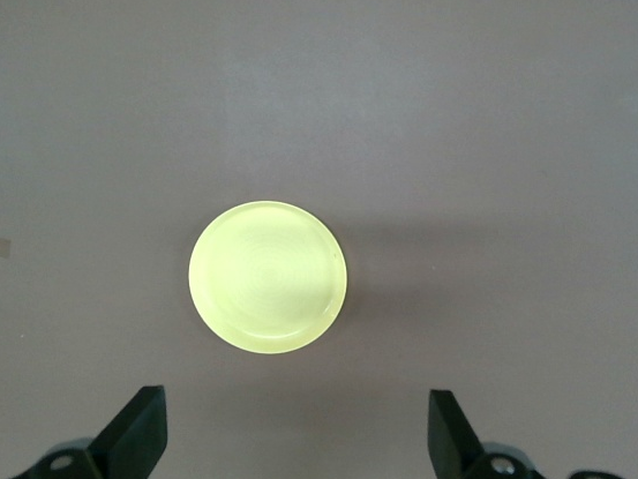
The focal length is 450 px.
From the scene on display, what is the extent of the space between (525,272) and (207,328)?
15.60 inches

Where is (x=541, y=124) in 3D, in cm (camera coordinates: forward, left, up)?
(50.1, -25.5, 13.2)

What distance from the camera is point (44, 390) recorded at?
581mm

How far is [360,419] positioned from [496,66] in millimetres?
459

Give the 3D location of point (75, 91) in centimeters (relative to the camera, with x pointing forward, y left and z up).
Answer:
(51.1, 27.7, 16.9)

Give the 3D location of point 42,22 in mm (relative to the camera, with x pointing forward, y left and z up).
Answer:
(498, 308, 241)

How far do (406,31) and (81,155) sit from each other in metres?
0.398

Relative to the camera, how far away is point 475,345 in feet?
1.813

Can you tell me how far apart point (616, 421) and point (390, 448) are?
0.967 feet

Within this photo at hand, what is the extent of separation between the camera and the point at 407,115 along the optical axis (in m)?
0.505

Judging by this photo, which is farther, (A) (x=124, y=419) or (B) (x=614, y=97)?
(B) (x=614, y=97)

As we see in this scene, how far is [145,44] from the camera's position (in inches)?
19.65

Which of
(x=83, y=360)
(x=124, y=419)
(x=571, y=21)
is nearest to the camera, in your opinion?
(x=124, y=419)

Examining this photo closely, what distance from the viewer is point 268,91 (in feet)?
1.656

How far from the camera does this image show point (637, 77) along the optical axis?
0.489m

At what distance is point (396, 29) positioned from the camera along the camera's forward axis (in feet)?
1.601

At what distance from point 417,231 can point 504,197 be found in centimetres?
11.0

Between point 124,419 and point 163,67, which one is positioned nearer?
point 124,419

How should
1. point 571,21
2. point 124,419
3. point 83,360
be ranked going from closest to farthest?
point 124,419
point 571,21
point 83,360

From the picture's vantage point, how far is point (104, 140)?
0.520 metres

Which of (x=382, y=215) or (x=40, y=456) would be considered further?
(x=40, y=456)

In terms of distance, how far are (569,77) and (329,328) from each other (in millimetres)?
403

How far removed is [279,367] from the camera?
56.6 cm
